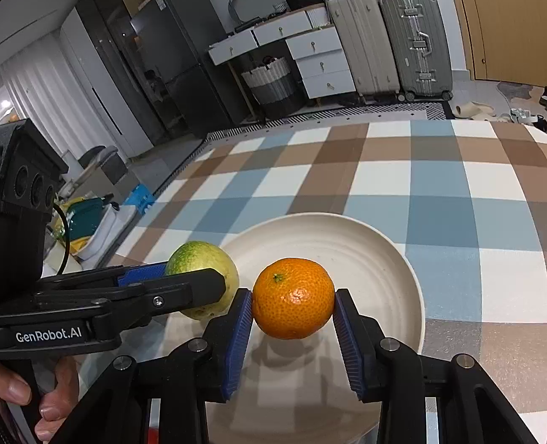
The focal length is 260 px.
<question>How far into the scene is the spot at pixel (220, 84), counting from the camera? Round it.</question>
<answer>6 feet</answer>
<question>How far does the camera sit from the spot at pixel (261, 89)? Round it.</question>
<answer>6 feet</answer>
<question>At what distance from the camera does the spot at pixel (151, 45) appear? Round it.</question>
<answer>6 feet</answer>
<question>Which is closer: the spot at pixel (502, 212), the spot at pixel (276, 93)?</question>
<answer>The spot at pixel (502, 212)</answer>
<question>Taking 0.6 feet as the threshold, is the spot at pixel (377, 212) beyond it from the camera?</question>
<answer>Yes</answer>
